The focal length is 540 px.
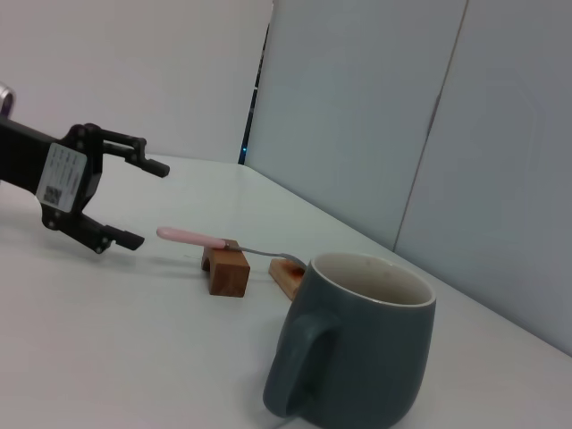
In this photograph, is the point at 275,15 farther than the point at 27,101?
Yes

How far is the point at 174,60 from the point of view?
0.86 metres

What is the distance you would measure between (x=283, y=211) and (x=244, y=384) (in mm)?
429

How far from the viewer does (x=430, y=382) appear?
396mm

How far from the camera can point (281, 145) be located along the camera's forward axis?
2.947ft

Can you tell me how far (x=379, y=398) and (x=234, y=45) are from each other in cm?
72.2

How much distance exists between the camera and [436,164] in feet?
2.10

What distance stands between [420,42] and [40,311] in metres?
0.52

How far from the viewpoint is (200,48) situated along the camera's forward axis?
2.856 ft

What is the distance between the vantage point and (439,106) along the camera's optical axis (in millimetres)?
637

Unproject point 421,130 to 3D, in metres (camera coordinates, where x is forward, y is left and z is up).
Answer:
(0.658, -0.157, 0.103)

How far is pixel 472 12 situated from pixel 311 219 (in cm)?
31.9

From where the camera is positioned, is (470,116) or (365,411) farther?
(470,116)

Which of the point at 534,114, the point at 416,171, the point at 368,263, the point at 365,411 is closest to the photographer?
the point at 365,411

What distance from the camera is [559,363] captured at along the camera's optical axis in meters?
0.48

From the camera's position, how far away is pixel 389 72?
70.4 cm

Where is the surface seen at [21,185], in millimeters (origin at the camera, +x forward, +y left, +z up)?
(421, 208, 23)

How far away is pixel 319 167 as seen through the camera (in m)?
0.82

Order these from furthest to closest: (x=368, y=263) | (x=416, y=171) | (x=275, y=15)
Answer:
1. (x=275, y=15)
2. (x=416, y=171)
3. (x=368, y=263)

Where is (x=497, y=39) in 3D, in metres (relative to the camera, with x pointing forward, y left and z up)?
(0.576, -0.217, 0.186)

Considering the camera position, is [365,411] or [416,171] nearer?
[365,411]

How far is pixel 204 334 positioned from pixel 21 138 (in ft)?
0.67

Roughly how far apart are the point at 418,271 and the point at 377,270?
11.73 inches
